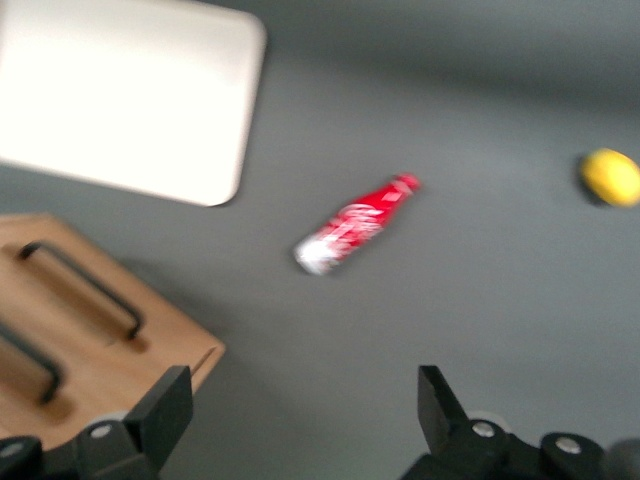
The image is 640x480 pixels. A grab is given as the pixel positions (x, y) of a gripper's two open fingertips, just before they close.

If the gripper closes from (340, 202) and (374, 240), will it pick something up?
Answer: Yes

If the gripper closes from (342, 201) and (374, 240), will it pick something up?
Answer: Yes

